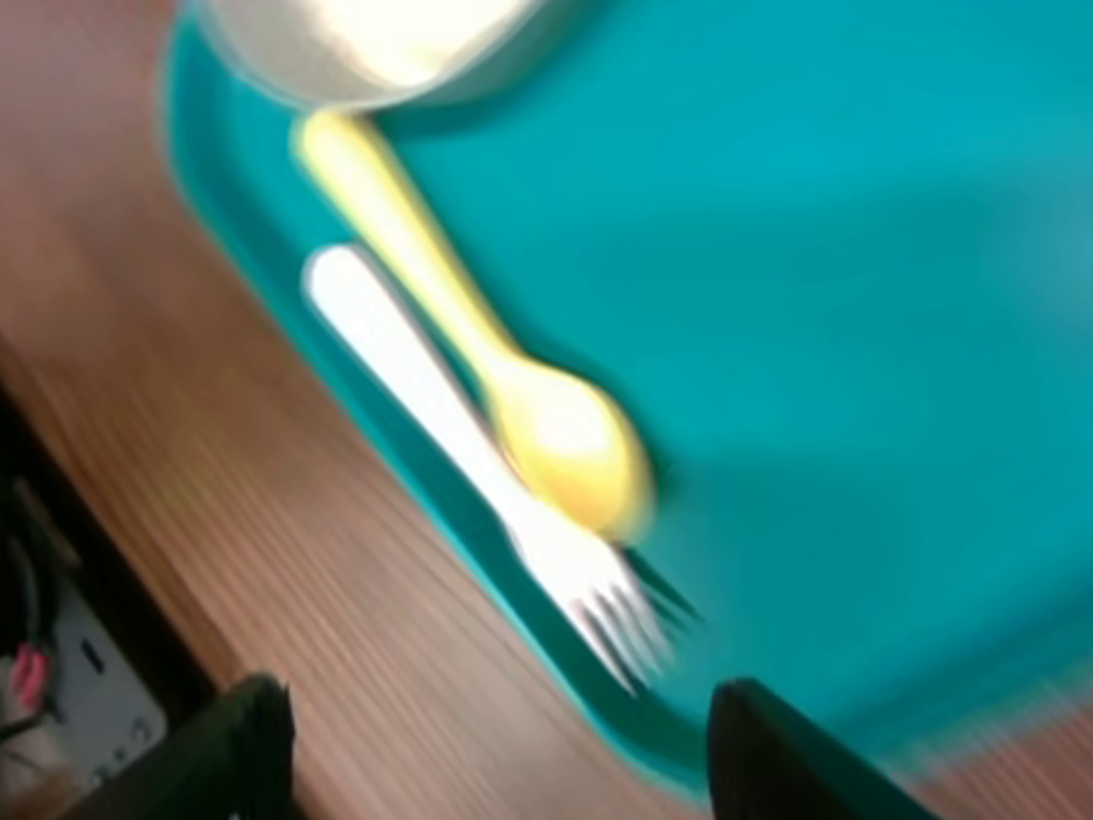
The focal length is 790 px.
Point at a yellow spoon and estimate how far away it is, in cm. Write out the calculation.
Pixel: (565, 432)
Opposite edges: (298, 129), (639, 523)
Apparent size = sqrt((639 - 298)**2 + (523 - 129)**2) = 521 px
Actual size ~ 16.1 cm
Depth = focal length * actual size / apparent size = 790 * 16.1 / 521 = 24.4 cm
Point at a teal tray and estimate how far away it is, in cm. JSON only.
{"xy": [877, 227], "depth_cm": 18.7}
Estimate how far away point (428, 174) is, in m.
0.239
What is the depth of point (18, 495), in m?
0.322
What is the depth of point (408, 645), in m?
0.274
